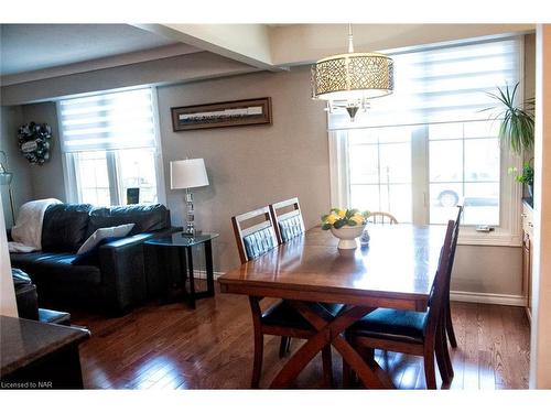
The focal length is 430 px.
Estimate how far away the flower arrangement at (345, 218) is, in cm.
255.9
